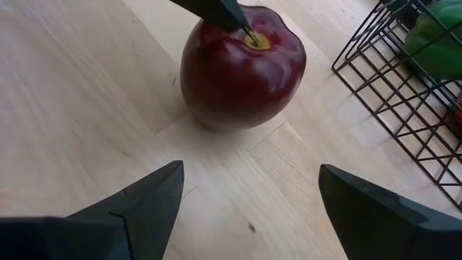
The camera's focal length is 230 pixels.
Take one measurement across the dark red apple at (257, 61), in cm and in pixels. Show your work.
Physical size ~ 7.3 cm
Endpoints: (181, 90), (302, 44)
Size in the image = sqrt((302 - 181)**2 + (90 - 44)**2) = 129 px
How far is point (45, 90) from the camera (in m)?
0.15
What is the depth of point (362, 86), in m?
0.24
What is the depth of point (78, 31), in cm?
17.7
